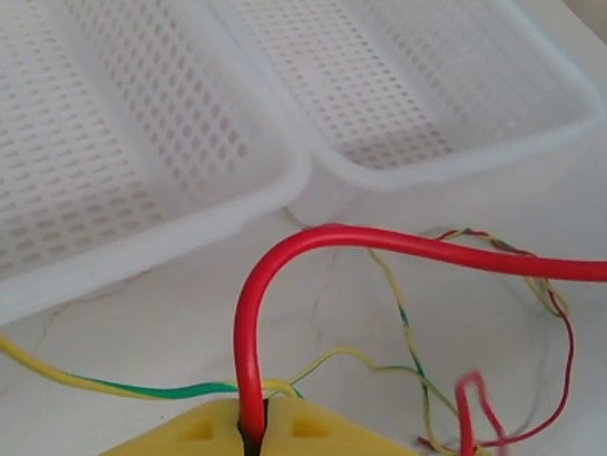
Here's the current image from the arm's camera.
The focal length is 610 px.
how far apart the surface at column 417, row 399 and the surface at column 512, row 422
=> 6.5 centimeters.
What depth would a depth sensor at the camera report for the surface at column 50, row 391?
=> 30.3 centimeters.
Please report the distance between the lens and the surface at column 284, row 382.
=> 35.4 centimeters.
